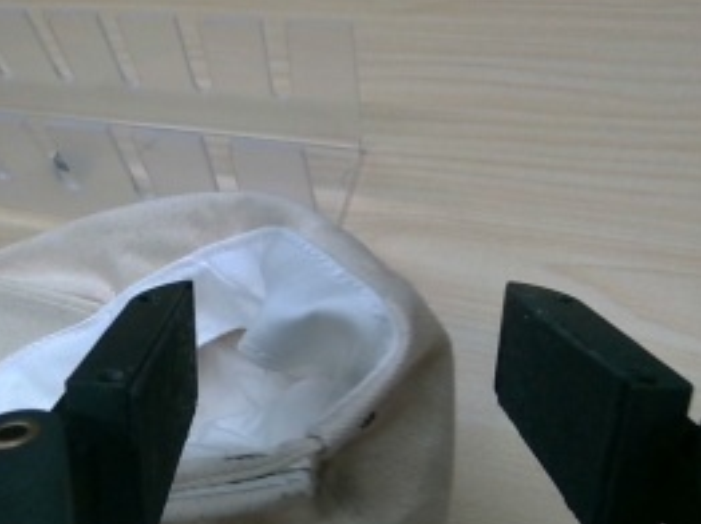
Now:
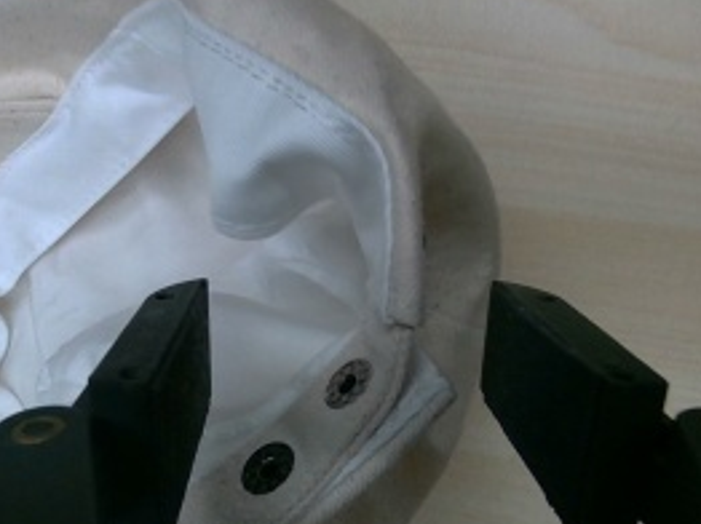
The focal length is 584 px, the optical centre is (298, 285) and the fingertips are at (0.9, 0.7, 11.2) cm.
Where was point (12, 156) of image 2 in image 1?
[45, 339]
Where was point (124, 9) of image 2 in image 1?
[206, 242]
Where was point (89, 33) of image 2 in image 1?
[157, 258]
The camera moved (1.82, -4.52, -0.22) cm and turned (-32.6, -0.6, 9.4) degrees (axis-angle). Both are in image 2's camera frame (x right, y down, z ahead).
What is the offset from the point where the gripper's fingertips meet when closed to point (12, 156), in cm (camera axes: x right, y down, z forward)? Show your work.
Match in image 1: (45, 339)
Lens distortion: small
With the camera's turn undone = (45, 339) rotated by (32.6, 0.6, -9.4) degrees = (12, 33)
Disparity in y = 33 - 156 = -123 px
Pixels from centre = 33 - 285 = -252 px
Depth = (focal length * move down - pixels from centre * move ahead) / disparity = (584 * (-4.52) - (-252) * (-0.22)) / (-123) = (-2639.68 - 55.44) / (-123) = -2695.12 / (-123) = 21.9 cm
Right of the camera = (x - centre x) * depth / focal length = (12 - 298) * 21.9 / 584 = -10.7 cm
Down from the camera = (y - centre y) * depth / focal length = (156 - 285) * 21.9 / 584 = -4.8 cm
Offset = (right, down, depth) - fingertips = (-10.7, -4.8, 21.9) - (0.9, 0.7, 11.2) = (-11.6, -5.5, 10.7) cm
Between the fingers? no
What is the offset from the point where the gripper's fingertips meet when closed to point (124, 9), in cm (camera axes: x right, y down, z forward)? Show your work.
Match in image 1: (206, 242)
Lens distortion: small
With the camera's turn undone = (206, 242) rotated by (32.6, 0.6, -9.4) degrees = (152, -128)
Disparity in y = -128 - 9 = -137 px
Pixels from centre = -128 - 285 = -413 px
Depth = (focal length * move down - pixels from centre * move ahead) / disparity = (584 * (-4.52) - (-413) * (-0.22)) / (-137) = (-2639.68 - 90.86) / (-137) = -2730.54 / (-137) = 19.9 cm
Right of the camera = (x - centre x) * depth / focal length = (124 - 298) * 19.9 / 584 = -5.9 cm
Down from the camera = (y - centre y) * depth / focal length = (9 - 285) * 19.9 / 584 = -9.4 cm
Offset = (right, down, depth) - fingertips = (-5.9, -9.4, 19.9) - (0.9, 0.7, 11.2) = (-6.8, -10.1, 8.7) cm
Between the fingers? no
